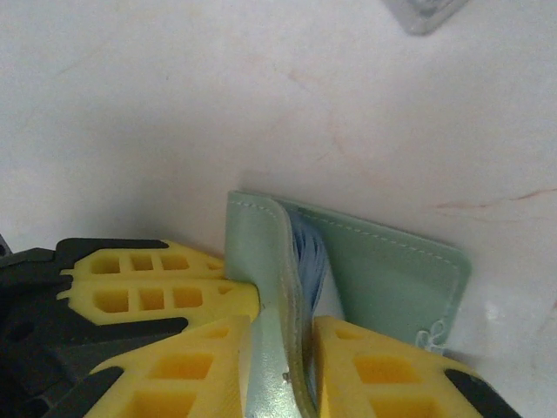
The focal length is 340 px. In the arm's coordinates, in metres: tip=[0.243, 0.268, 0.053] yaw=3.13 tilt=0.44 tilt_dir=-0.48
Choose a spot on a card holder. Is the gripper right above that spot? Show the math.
Card holder: at (392, 270)
Spot straight below the gripper: (288, 321)
Offset right in the image ≈ 0.026 m
Offset up in the image ≈ 0.006 m
Image right, in the arm's axes = (cos(yaw), sin(yaw)) = (cos(3.13), sin(3.13)) = (-1.000, 0.012)
Image up, in the arm's axes = (-sin(yaw), cos(yaw)) = (-0.012, -1.000)
Move = offset right * image right + offset up * image up = 0.026 * (-1.000, 0.012) + 0.006 * (-0.012, -1.000) = (-0.026, -0.006) m
Goal = tip + move = (0.243, 0.268) + (-0.026, -0.006) = (0.217, 0.262) m
Length of the move = sqrt((-0.026)^2 + (-0.006)^2) = 0.027 m
Lined up (within 0.02 m)? 0.027 >= 0.02, so no
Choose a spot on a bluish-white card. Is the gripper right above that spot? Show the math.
Bluish-white card: at (312, 257)
Spot straight below the gripper: (288, 321)
Offset right in the image ≈ 0.000 m
Offset up in the image ≈ 0.010 m
Image right, in the arm's axes = (cos(yaw), sin(yaw)) = (cos(3.13), sin(3.13)) = (-1.000, 0.012)
Image up, in the arm's axes = (-sin(yaw), cos(yaw)) = (-0.012, -1.000)
Move = offset right * image right + offset up * image up = 0.000 * (-1.000, 0.012) + 0.010 * (-0.012, -1.000) = (0.000, -0.010) m
Goal = tip + move = (0.243, 0.268) + (0.000, -0.010) = (0.243, 0.258) m
Length of the move = sqrt(0.000^2 + (-0.010)^2) = 0.010 m
Lined up (within 0.02 m)? 0.010 < 0.02, so yes
